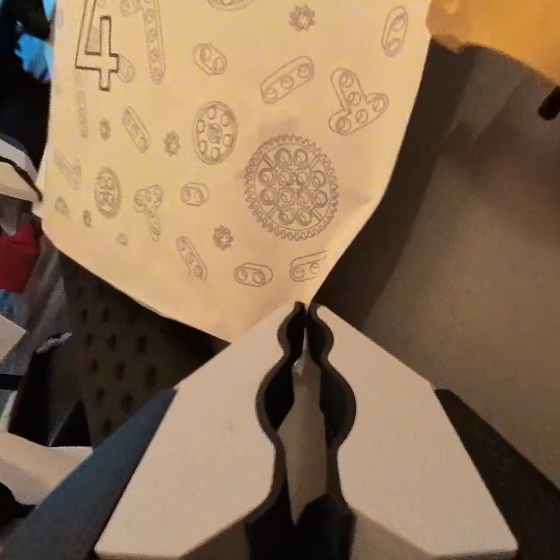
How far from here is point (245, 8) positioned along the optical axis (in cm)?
15.8

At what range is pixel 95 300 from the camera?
0.935ft

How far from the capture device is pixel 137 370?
9.00 inches

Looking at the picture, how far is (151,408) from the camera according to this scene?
0.090m

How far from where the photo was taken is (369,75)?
0.461 feet

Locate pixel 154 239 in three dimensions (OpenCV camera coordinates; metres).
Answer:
(-0.051, -0.013, 0.190)

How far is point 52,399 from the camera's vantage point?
41.6 centimetres

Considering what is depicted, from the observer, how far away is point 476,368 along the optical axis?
12.2 centimetres

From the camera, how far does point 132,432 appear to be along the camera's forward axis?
0.083 meters

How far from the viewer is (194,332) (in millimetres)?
223

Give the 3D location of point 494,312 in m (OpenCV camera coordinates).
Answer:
(0.063, 0.011, 0.124)
